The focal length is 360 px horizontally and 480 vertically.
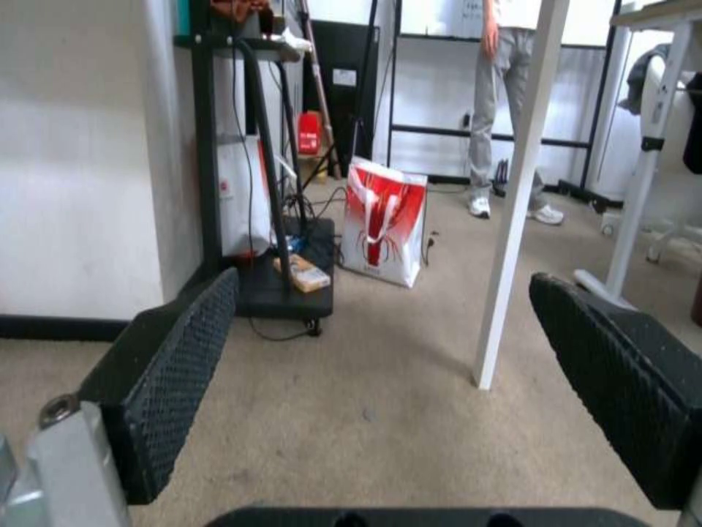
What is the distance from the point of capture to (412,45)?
2628mm

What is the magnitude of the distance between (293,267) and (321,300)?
14.3 centimetres

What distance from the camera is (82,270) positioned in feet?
2.792

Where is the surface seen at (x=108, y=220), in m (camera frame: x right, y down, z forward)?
(-0.565, -0.076, 0.822)

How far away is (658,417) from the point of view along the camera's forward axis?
7.2 cm

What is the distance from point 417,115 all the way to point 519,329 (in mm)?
1941

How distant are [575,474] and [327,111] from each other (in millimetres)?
2339

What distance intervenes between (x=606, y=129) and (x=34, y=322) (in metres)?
3.317

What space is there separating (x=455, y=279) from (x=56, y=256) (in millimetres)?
1250

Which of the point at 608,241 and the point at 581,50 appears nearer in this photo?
the point at 608,241

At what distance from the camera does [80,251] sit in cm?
83.8

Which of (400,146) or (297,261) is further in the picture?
(400,146)

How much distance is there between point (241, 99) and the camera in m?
1.281

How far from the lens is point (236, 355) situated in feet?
2.977

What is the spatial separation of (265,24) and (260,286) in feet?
1.733

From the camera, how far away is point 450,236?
1.842 metres

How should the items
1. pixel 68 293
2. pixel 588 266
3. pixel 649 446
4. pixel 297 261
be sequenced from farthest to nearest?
pixel 588 266 → pixel 297 261 → pixel 68 293 → pixel 649 446

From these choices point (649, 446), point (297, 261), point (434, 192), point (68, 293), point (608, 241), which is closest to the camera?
point (649, 446)

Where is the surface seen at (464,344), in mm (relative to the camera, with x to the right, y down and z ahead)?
(331, 177, 1041)

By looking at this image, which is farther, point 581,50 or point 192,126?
point 581,50

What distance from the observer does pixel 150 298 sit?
2.889 ft

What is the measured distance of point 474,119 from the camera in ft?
7.107

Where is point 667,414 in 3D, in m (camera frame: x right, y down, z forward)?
(0.063, 0.023, 0.070)
